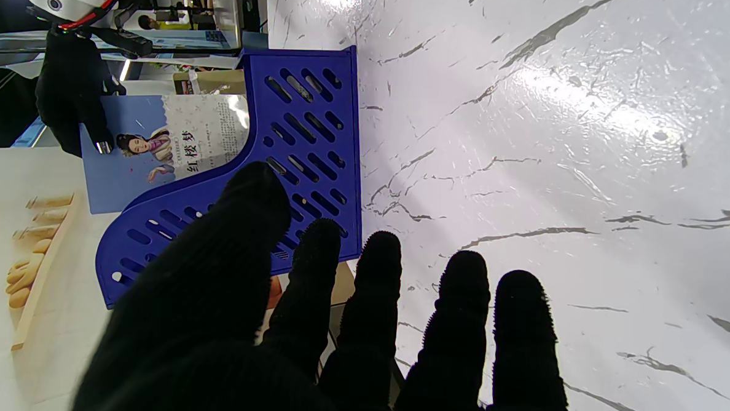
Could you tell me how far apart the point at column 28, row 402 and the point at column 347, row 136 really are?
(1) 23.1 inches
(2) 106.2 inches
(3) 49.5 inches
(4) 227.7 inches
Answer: 1
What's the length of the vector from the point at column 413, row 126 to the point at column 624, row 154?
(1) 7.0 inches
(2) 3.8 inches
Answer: 1
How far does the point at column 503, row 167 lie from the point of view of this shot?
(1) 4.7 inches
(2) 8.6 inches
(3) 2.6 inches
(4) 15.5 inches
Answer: 2
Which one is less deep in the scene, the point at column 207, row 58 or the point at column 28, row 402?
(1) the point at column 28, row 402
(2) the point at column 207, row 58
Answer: 1
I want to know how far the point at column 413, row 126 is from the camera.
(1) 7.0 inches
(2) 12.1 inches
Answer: 2
